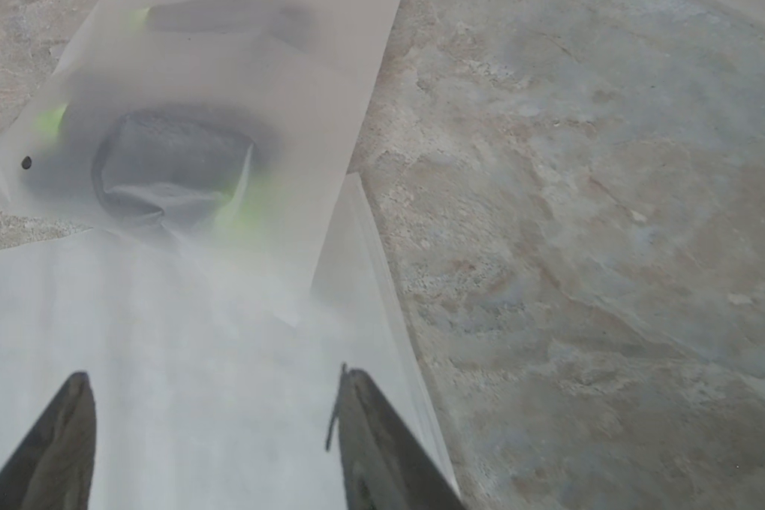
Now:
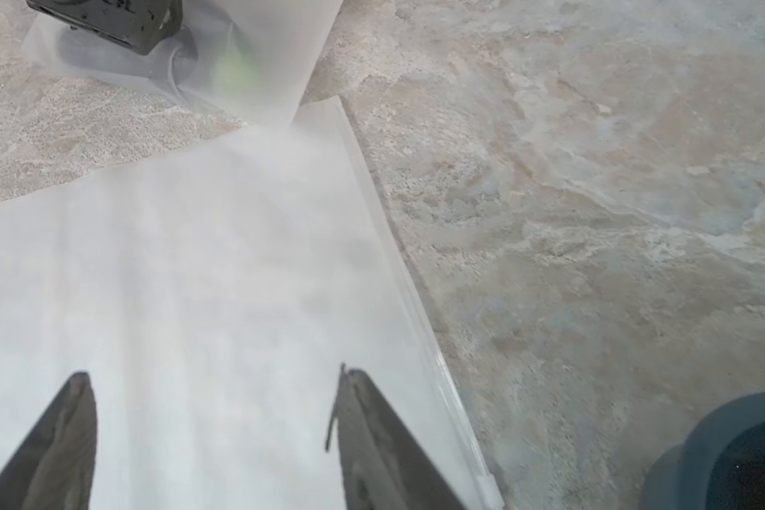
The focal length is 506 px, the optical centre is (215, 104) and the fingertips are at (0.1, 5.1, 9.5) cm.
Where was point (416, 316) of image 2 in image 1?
[430, 443]
